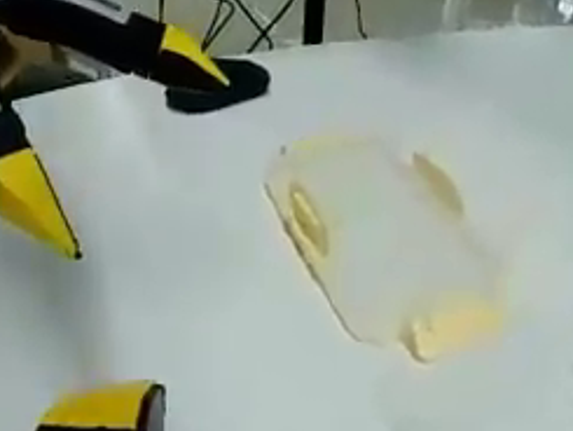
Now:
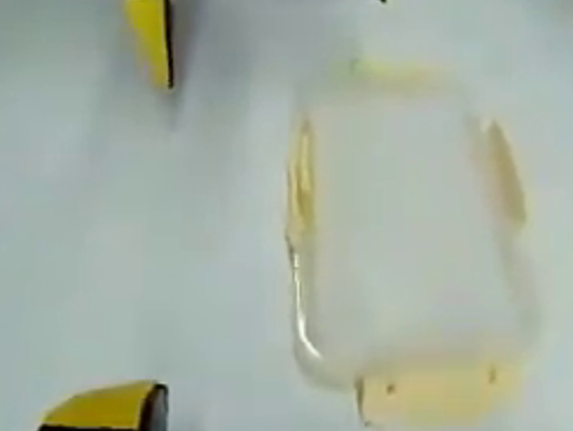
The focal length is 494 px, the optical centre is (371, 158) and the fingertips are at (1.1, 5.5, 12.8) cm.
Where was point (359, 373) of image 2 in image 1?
[401, 332]
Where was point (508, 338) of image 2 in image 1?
[487, 282]
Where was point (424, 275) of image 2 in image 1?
[411, 261]
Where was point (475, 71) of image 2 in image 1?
[385, 127]
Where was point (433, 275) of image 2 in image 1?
[417, 259]
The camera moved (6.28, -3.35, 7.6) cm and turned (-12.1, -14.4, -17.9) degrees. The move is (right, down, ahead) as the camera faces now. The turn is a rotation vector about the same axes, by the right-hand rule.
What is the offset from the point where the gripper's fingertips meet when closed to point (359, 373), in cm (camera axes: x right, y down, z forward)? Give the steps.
Match in image 1: (401, 332)
Lens distortion: significant, but it mostly cancels in the depth
Corrected for the turn = (401, 332) rotated by (12.1, 14.4, 17.9) degrees = (484, 246)
Parallax in y = 246 − 373 = -127 px
Pixels from centre = 246 − 158 = 88 px
Depth = (focal length × move down − pixels from centre × move ahead) / parallax = (494 × (-3.35) − 88 × 7.6) / (-127) = (-1654.9 − 668.8) / (-127) = -2323.7 / (-127) = 18.3 cm
Right of the camera ≈ -0.5 cm
Down from the camera ≈ 8.5 cm
From the fingertips = (right, down, depth) − fingertips = (-0.5, 8.5, 18.3) − (1.1, 5.5, 12.8) = (-1.6, 3.0, 5.5) cm
Between the fingers? no
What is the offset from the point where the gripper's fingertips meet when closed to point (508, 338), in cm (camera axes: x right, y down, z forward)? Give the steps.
Match in image 1: (487, 282)
Lens distortion: significant, but it mostly cancels in the depth
Corrected for the turn = (487, 282) rotated by (12.1, 14.4, 17.9) degrees = (589, 233)
Parallax in y = 233 − 338 = -105 px
Pixels from centre = 233 − 158 = 75 px
Depth = (focal length × move down − pixels from centre × move ahead) / parallax = (494 × (-3.35) − 75 × 7.6) / (-105) = (-1654.9 − 570) / (-105) = -2224.9 / (-105) = 21.2 cm
Right of the camera ≈ 6.3 cm
Down from the camera ≈ 8.3 cm
From the fingertips = (right, down, depth) − fingertips = (6.3, 8.3, 21.2) − (1.1, 5.5, 12.8) = (5.2, 2.8, 8.4) cm
Between the fingers? no
